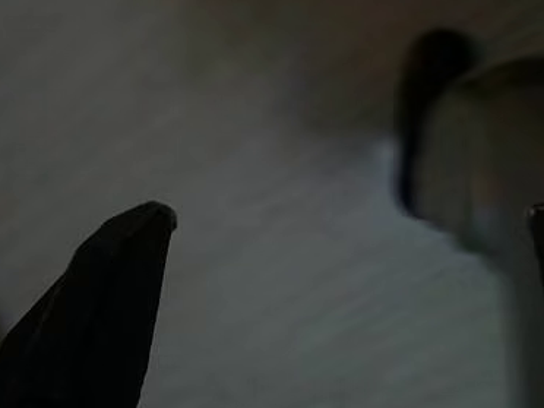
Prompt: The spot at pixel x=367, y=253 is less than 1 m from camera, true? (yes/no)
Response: Yes

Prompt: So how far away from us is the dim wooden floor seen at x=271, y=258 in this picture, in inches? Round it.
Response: I'd say 26 in.

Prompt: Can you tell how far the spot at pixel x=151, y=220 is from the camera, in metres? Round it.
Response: 0.10 m, roughly.

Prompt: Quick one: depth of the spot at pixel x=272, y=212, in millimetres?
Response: Close to 648 mm.

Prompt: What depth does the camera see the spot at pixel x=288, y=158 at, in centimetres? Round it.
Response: It's about 63 cm away.

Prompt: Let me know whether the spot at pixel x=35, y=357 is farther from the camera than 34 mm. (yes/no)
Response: Yes

